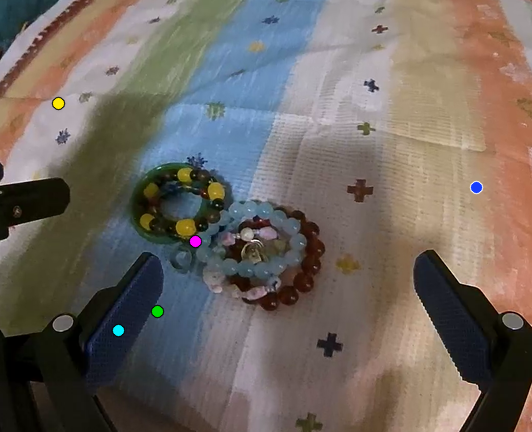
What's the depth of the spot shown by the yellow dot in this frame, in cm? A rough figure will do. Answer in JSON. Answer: {"estimate_cm": 34}
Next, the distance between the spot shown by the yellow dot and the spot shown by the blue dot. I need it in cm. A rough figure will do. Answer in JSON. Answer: {"estimate_cm": 49}
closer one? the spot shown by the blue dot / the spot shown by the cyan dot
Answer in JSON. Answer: {"estimate": "spot shown by the cyan dot"}
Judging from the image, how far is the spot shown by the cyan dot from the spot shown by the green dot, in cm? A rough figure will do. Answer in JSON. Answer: {"estimate_cm": 15}
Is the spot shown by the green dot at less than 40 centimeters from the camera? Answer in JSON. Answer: {"estimate": true}
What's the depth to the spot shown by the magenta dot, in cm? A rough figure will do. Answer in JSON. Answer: {"estimate_cm": 23}
